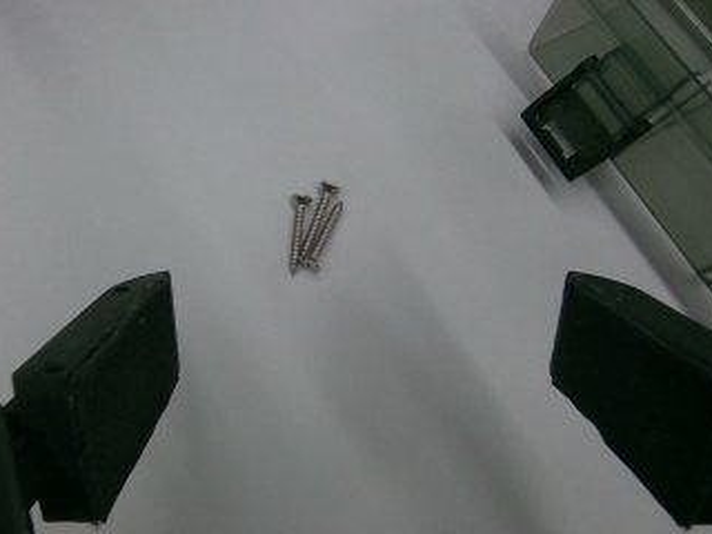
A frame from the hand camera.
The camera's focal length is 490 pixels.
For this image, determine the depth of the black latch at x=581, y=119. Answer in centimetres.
Approx. 14.9 centimetres
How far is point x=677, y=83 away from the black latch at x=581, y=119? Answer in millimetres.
Approx. 25 millimetres
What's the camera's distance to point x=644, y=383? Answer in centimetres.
Approx. 7.7 centimetres
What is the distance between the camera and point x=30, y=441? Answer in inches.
Approx. 2.3 inches
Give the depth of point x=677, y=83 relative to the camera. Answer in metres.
Approx. 0.129 metres
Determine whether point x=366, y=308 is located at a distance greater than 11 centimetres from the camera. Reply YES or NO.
YES
